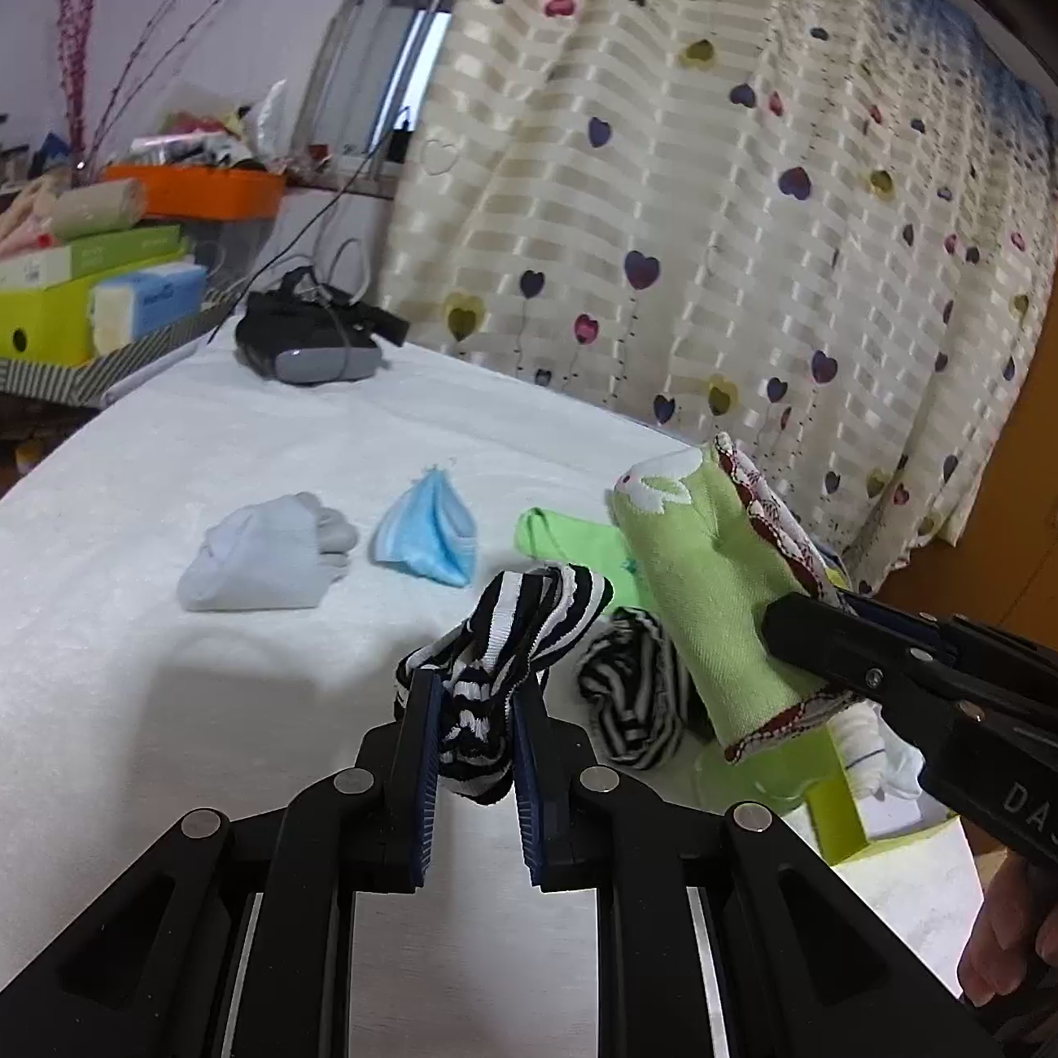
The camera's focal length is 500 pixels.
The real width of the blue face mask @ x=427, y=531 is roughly 5 centimeters.
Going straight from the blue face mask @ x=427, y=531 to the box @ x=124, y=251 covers 48 centimeters.
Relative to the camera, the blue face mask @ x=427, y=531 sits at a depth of 28 centimeters.
